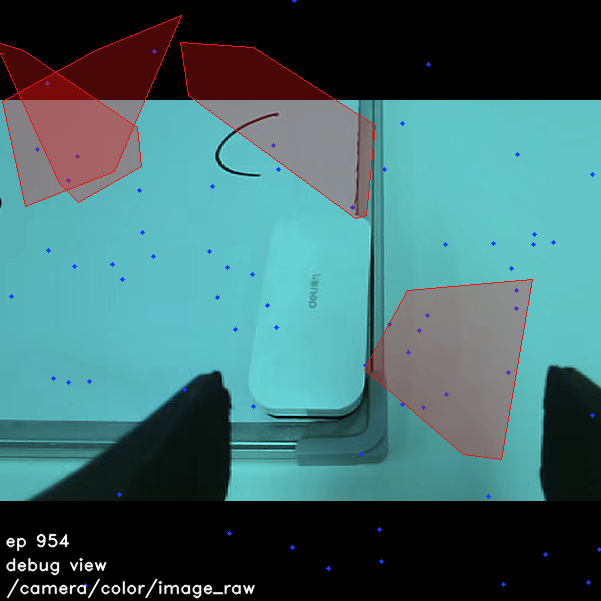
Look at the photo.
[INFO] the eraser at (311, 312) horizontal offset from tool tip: left: 3.8 centimetres
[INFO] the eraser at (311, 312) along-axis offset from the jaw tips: 21.0 centimetres
